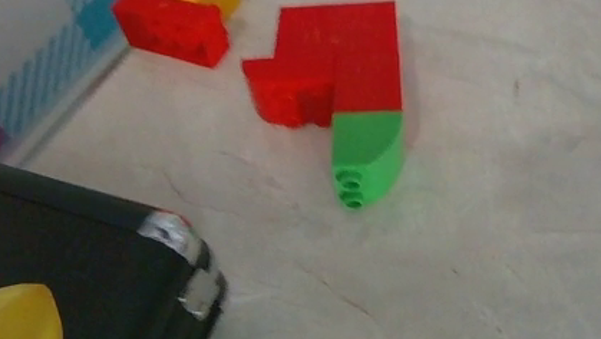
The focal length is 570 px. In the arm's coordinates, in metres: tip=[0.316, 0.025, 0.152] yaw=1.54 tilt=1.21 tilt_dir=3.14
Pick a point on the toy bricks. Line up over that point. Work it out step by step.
Toy bricks: pixel (327, 63)
Where the gripper would land: below the picture
Error right in the picture ~ -0.011 m
Error up in the picture ~ 0.165 m
Picture right, in the arm's axes = (cos(yaw), sin(yaw)) = (cos(1.54), sin(1.54)) = (0.031, 1.000)
Picture up, in the arm's axes = (-sin(yaw), cos(yaw)) = (-1.000, 0.031)
Move = error right * picture right + error up * picture up = -0.011 * (0.031, 1.000) + 0.165 * (-1.000, 0.031) = (-0.165, -0.006) m
Goal = tip + move = (0.316, 0.025) + (-0.165, -0.006) = (0.151, 0.019) m
Distance to move = sqrt((-0.165)**2 + (-0.006)**2) = 0.165 m
Lined up to begin with (within 0.02 m)? 0.165 >= 0.02, so no
